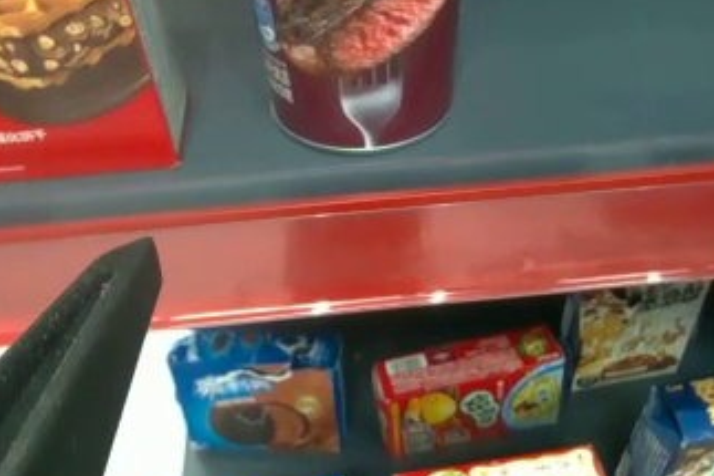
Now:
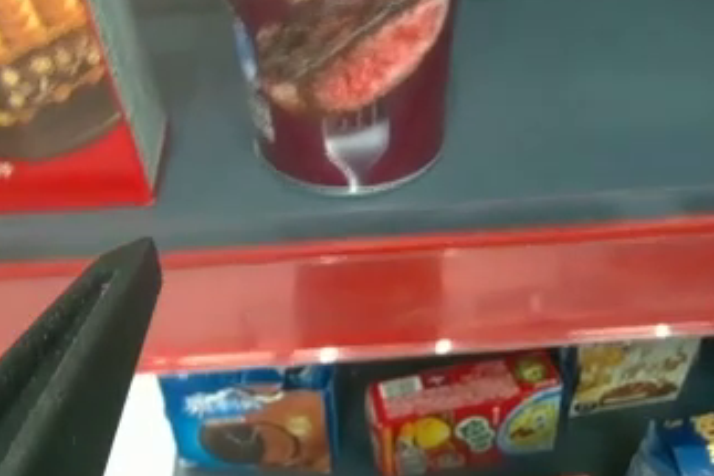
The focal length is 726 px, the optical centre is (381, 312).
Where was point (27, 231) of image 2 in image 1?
[59, 193]
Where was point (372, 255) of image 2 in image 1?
[388, 208]
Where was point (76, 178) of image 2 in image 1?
[105, 141]
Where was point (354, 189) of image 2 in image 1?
[369, 147]
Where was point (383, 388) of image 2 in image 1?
[390, 365]
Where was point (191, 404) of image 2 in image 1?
[202, 386]
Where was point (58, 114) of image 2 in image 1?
[89, 77]
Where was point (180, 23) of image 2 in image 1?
[192, 1]
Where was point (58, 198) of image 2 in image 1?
[88, 161]
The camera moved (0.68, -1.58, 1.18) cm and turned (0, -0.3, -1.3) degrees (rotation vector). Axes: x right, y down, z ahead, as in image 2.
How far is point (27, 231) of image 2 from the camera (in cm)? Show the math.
In image 1: (59, 193)
Lens distortion: small
Corrected for the turn = (59, 193) rotated by (0, 0.3, 1.3) degrees = (66, 186)
Parallax in y = 186 - 231 = -45 px
Pixels from centre = 186 - 312 = -126 px
Depth = (focal length × move down - pixels from centre × move ahead) / parallax = (726 × (-1.58) - (-126) × 1.18) / (-45) = (-1147.08 - (-148.68)) / (-45) = -998.4 / (-45) = 22.2 cm
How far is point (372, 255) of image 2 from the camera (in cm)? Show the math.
In image 1: (388, 208)
Lens distortion: small
Corrected for the turn = (388, 208) rotated by (0, 0.3, 1.3) degrees = (394, 208)
Parallax in y = 208 - 255 = -47 px
Pixels from centre = 208 - 312 = -104 px
Depth = (focal length × move down - pixels from centre × move ahead) / parallax = (726 × (-1.58) - (-104) × 1.18) / (-47) = (-1147.08 - (-122.72)) / (-47) = -1024.36 / (-47) = 21.8 cm
